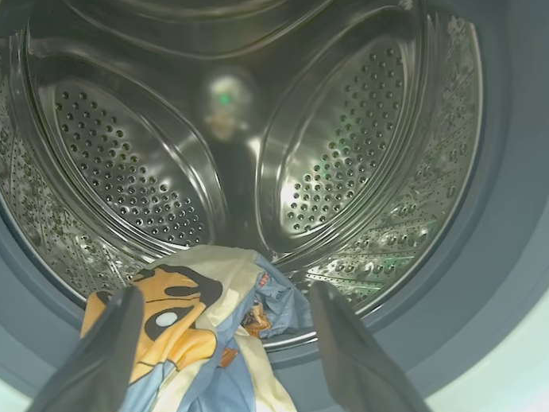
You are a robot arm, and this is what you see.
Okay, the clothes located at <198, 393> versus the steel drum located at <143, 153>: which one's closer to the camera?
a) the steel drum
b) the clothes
b
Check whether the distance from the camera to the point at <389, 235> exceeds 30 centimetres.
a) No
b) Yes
b
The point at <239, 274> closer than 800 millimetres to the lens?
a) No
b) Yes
b
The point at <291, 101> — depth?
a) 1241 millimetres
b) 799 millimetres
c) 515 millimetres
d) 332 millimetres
c
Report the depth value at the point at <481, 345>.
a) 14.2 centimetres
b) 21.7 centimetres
b
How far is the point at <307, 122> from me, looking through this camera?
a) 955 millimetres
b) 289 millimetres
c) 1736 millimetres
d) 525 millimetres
d
